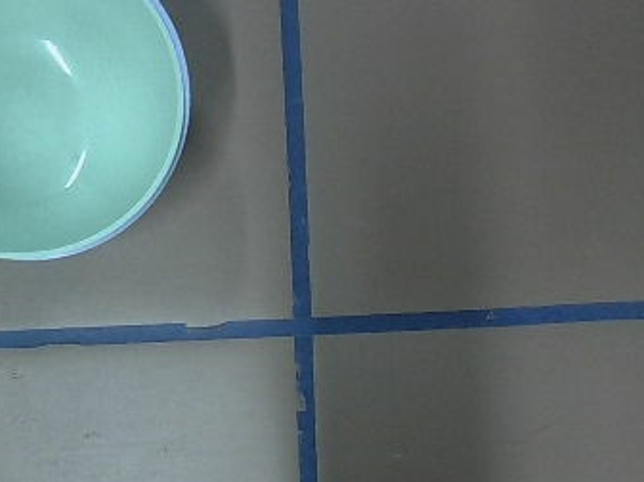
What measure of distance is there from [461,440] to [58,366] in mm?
228

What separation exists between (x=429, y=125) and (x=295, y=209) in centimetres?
8.5

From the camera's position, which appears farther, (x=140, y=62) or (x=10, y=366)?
(x=10, y=366)

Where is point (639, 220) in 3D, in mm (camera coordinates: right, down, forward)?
(172, -10, 499)

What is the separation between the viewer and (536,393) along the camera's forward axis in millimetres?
495

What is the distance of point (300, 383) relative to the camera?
0.49m

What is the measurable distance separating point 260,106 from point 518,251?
16.1cm

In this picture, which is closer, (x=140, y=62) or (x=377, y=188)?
(x=140, y=62)

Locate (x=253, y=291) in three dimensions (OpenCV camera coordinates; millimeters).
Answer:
(-38, 28, 486)

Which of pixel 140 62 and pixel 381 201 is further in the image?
pixel 381 201

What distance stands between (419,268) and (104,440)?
19.9 centimetres

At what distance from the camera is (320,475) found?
19.18 inches

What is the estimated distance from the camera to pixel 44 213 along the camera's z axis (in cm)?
46.1

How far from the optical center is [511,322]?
19.46 inches

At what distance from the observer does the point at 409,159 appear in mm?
492

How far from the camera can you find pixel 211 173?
1.594ft

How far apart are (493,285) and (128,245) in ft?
0.66

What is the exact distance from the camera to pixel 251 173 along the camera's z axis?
487 millimetres

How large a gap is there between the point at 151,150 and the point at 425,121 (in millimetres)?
150

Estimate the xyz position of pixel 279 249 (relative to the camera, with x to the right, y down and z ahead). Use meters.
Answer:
(-0.023, 0.005, 0.488)

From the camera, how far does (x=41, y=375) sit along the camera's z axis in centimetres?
47.9
